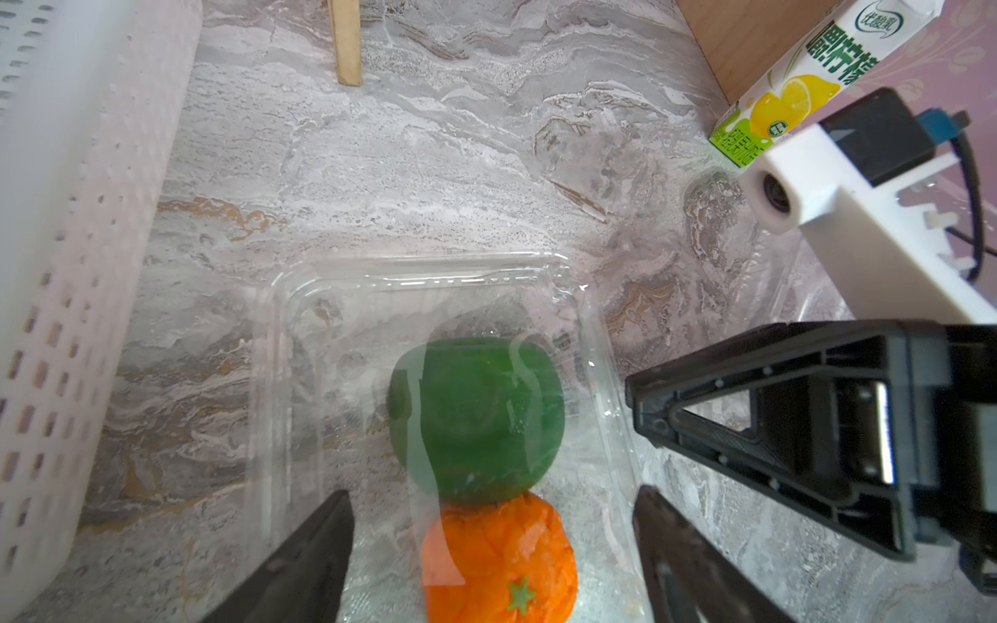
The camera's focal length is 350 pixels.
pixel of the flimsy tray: 431,269
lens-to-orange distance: 136 millimetres
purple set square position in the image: Not in the image
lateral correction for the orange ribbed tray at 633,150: Orange ribbed tray not visible
